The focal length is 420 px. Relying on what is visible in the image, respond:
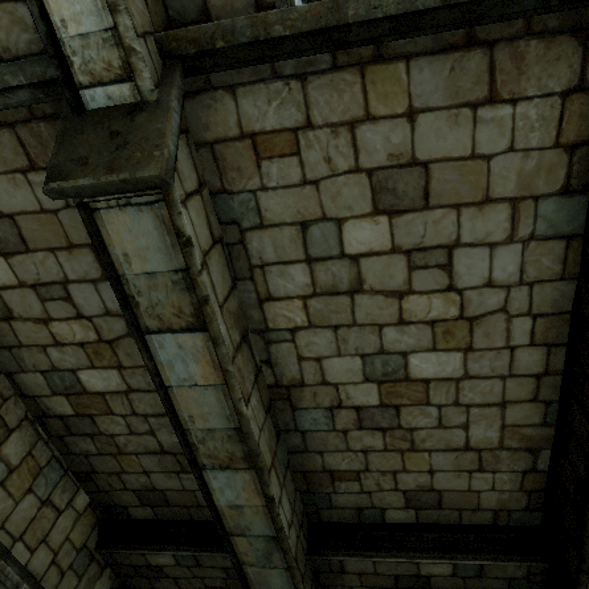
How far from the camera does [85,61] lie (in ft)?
9.63

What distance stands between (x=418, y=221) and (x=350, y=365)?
1702 millimetres

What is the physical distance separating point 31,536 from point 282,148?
5658 millimetres

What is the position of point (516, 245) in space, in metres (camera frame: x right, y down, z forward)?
(1.86, -0.41, 3.38)

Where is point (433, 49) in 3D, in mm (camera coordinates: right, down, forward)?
(957, -1674, 2785)

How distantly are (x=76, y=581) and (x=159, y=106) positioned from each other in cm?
652

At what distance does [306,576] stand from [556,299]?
186 inches

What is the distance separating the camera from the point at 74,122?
3.10m

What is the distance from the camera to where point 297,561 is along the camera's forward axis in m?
5.34

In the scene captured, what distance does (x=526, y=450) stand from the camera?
457cm

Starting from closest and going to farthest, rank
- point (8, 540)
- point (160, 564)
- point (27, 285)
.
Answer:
point (27, 285) → point (8, 540) → point (160, 564)

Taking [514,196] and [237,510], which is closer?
[514,196]

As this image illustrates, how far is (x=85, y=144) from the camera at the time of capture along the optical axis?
118 inches

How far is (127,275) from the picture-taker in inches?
135

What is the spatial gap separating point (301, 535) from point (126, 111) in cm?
525

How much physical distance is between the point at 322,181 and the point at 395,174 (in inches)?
23.1

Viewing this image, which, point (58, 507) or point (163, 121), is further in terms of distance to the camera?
point (58, 507)

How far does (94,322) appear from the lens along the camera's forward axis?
467cm

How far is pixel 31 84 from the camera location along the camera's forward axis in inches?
131

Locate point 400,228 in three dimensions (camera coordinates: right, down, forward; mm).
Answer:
(904, -561, 3492)

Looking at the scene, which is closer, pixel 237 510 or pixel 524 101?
pixel 524 101

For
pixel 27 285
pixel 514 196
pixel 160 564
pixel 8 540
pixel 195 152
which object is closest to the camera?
pixel 514 196

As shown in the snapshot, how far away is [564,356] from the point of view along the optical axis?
12.6 feet
